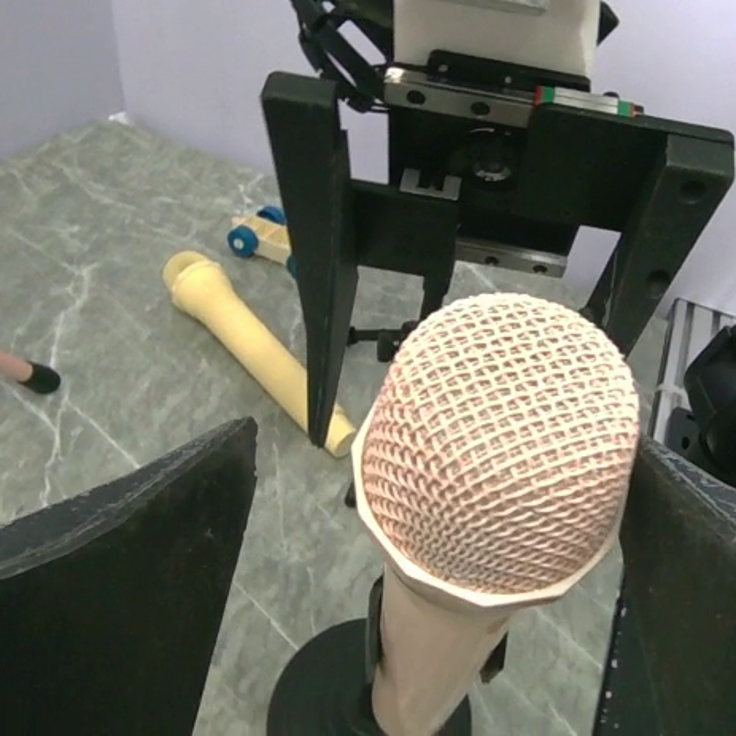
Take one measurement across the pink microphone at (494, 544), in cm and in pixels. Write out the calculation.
Real size: about 4.0 cm
Edges: (360, 502), (584, 573)
Size in pixels = sqrt((584 - 360)^2 + (573 - 502)^2) = 235 px
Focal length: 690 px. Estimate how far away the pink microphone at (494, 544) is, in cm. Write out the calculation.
Distance = focal length * real size / size in pixels = 690 * 4.0 / 235 = 11.7 cm
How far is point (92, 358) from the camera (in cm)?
52.9
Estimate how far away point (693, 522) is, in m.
0.100
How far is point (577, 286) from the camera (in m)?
0.741
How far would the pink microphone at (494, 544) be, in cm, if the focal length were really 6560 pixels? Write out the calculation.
Distance = focal length * real size / size in pixels = 6560 * 4.0 / 235 = 111.7 cm
